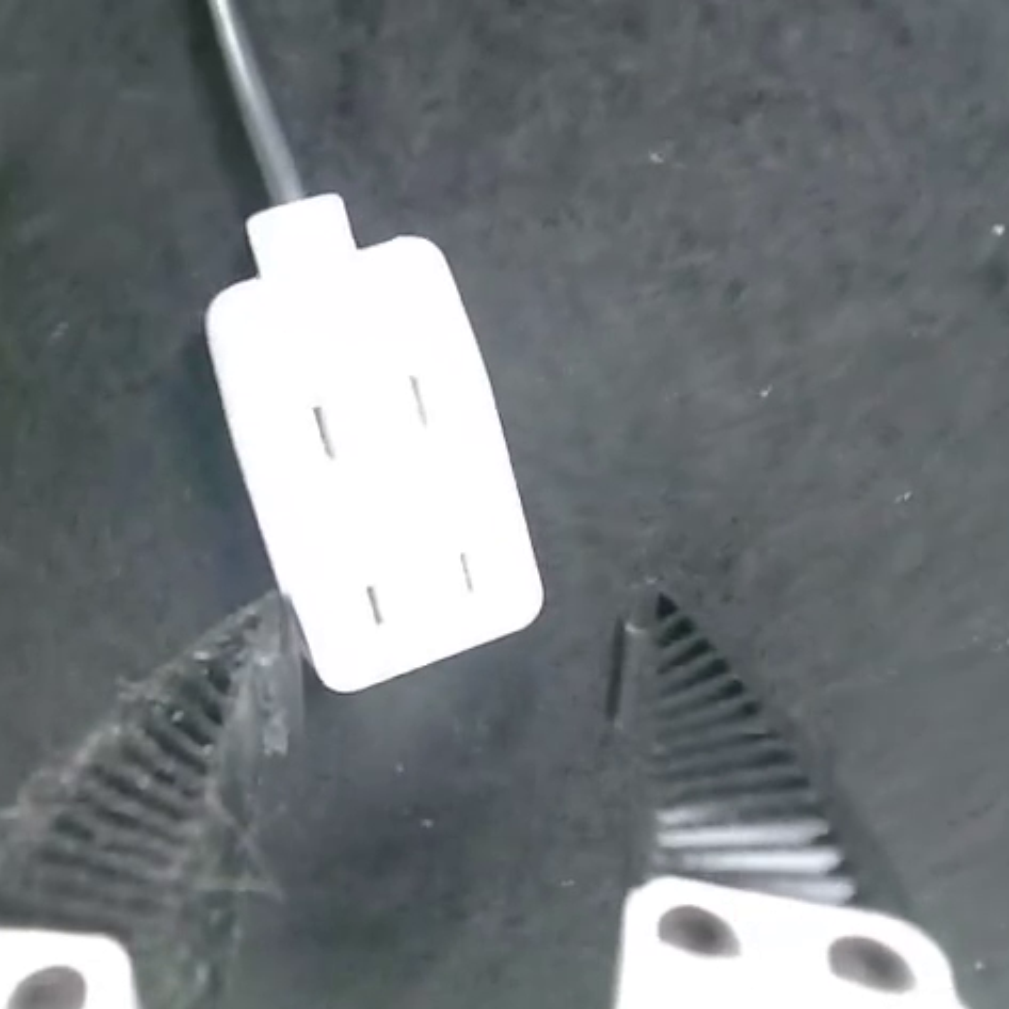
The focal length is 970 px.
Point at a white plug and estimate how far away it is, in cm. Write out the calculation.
Position in the image: (346, 361)
Edges: (295, 203), (439, 658)
Span in the image = sqrt((439 - 295)^2 + (658 - 203)^2) = 477 px
Real span ≈ 6.0 cm
Distance from the camera = focal length * real span / span in the image = 970 * 6.0 / 477 = 12.2 cm
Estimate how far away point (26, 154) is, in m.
0.114
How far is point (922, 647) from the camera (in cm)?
15.6
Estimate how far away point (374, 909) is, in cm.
14.9
